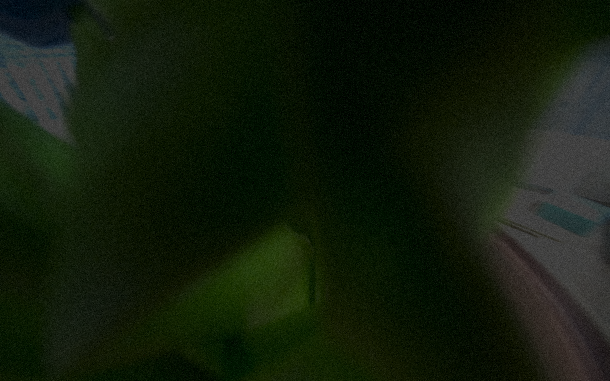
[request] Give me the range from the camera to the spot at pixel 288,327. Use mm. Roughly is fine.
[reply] 56 millimeters
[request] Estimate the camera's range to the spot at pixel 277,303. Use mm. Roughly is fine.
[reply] 63 millimeters
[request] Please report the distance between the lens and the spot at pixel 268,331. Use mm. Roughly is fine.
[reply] 59 millimeters
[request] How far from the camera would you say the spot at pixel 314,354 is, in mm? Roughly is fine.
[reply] 68 millimeters
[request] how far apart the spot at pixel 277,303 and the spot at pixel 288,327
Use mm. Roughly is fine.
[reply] 8 millimeters
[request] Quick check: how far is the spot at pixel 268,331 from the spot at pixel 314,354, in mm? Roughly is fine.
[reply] 21 millimeters
